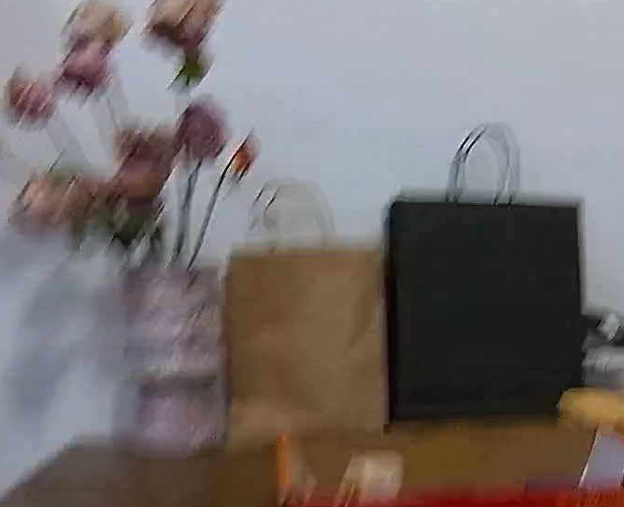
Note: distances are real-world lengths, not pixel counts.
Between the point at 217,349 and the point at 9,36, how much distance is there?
597 mm

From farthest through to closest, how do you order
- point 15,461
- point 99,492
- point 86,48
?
point 15,461, point 86,48, point 99,492

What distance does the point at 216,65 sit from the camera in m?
0.983

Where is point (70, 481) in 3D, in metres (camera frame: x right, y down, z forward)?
(-0.267, 0.245, 0.698)

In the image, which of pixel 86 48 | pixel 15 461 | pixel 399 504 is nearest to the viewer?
pixel 399 504

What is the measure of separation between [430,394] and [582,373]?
0.212 m

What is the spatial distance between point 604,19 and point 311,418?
0.775 meters

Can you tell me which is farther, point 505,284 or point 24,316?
point 24,316

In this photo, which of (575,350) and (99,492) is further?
(575,350)

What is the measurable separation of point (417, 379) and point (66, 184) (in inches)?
19.38

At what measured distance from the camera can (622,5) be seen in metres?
1.006

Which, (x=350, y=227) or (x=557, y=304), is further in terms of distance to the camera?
(x=350, y=227)

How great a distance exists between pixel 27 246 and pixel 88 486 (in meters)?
0.429

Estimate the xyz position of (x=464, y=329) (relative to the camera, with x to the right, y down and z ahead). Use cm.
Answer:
(19.4, 9.3, 86.2)

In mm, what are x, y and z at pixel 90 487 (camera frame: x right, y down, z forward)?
(-232, 241, 667)

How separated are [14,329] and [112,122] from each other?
1.108ft

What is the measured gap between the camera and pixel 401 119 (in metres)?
0.984

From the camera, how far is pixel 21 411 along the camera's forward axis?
3.120 feet

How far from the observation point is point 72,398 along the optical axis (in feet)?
3.133

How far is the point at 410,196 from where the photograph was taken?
0.882m

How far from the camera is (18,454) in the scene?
947 millimetres

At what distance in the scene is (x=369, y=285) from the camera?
910 mm

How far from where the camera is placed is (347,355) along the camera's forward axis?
890 millimetres
